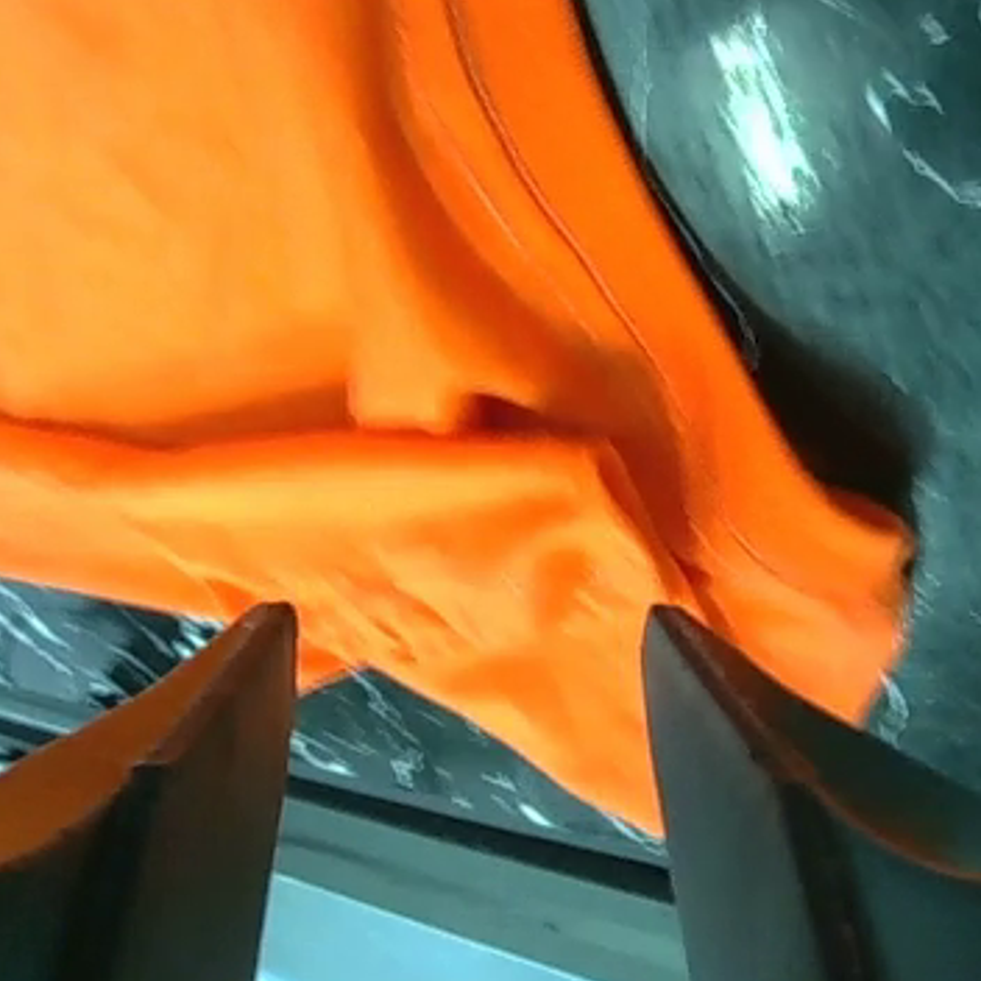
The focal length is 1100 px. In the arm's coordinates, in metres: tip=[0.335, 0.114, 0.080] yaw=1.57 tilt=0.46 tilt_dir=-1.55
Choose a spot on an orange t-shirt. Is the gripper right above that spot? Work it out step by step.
Orange t-shirt: at (112, 199)
Where the gripper would land: (642, 321)
Gap right in the picture ≈ -0.118 m
Gap up in the picture ≈ -0.011 m, after correcting for the viewing angle (in raw pixels, the point is above the landing spot)
Picture right, in the arm's axes = (cos(yaw), sin(yaw)) = (cos(1.57), sin(1.57)) = (0.001, 1.000)
Picture up, in the arm's axes = (-sin(yaw), cos(yaw)) = (-1.000, 0.001)
Move = gap right × picture right + gap up × picture up = -0.118 × (0.001, 1.000) + (-0.011) × (-1.000, 0.001) = (0.011, -0.118) m
Target = tip + move = (0.335, 0.114) + (0.011, -0.118) = (0.346, -0.004) m
Length of the move = √(0.011² + (-0.118)²) = 0.119 m
Lined up (within 0.02 m)? 0.119 ≥ 0.02, so no
